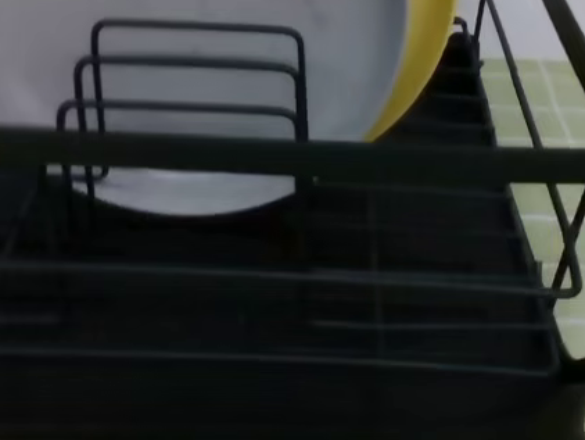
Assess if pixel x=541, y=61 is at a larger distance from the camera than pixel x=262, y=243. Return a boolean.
true

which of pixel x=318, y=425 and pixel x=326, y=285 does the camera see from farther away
pixel x=326, y=285

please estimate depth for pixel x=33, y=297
14 inches

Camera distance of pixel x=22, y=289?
14 inches

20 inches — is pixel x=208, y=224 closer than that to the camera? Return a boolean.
true

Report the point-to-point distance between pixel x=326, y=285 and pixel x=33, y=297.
5 inches

